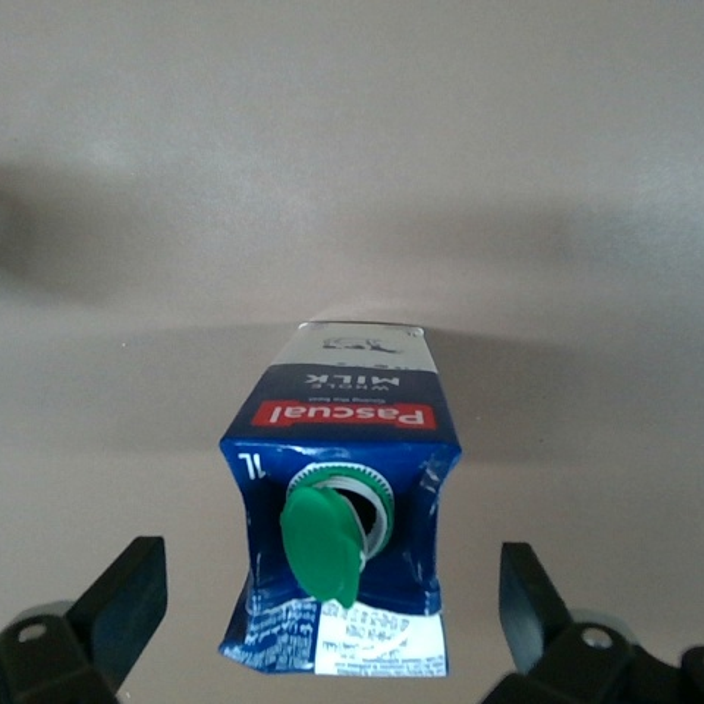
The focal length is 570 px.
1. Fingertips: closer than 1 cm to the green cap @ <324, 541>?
no
